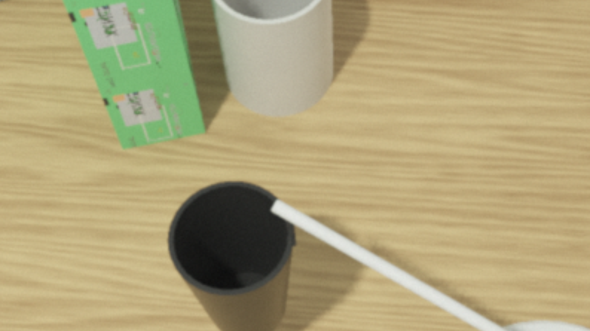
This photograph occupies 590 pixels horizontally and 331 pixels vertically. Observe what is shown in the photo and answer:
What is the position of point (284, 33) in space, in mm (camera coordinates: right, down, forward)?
(-6, -84, 671)

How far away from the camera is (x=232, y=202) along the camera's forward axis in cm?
57.4

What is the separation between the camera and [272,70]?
707 mm

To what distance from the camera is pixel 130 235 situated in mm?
720

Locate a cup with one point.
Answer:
(234, 256)

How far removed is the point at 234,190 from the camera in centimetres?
56.4

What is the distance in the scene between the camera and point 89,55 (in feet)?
2.129

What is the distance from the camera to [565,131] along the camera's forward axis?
0.742 m

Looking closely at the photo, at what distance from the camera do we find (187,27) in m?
0.800

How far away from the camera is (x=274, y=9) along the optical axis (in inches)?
30.44
